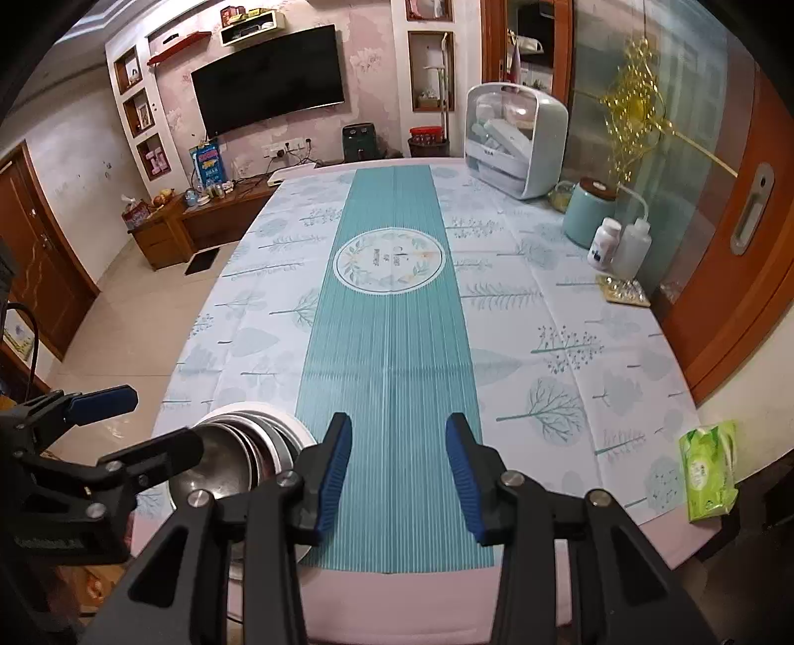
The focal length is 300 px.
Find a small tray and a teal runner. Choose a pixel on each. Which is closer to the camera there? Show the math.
Small tray: at (622, 293), depth ≈ 45.0 cm
Teal runner: at (391, 357), depth ≈ 40.8 cm
Compare the depths: 40.8 < 45.0
Closer to the camera: teal runner
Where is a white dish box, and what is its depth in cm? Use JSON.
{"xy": [516, 139], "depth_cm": 57.3}
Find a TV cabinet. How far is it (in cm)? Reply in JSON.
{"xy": [198, 223], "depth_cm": 186.4}
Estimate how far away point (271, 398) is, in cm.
37.9
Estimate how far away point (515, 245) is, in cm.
55.1
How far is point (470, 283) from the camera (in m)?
0.49
